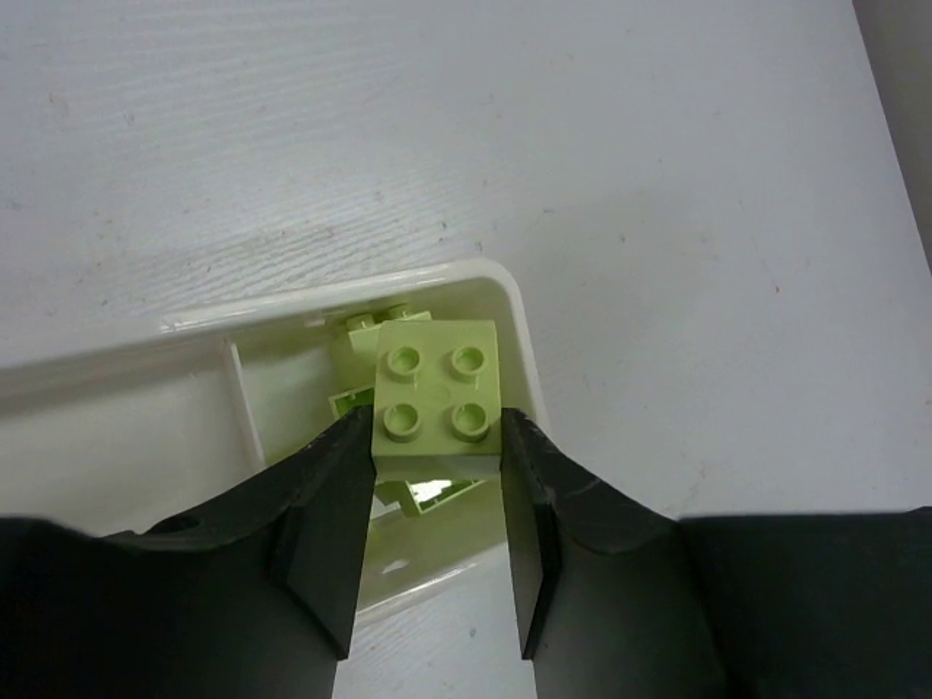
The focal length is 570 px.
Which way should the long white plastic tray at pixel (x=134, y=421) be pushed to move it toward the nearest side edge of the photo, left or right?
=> left
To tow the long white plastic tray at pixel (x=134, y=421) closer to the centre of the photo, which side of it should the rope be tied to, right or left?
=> right
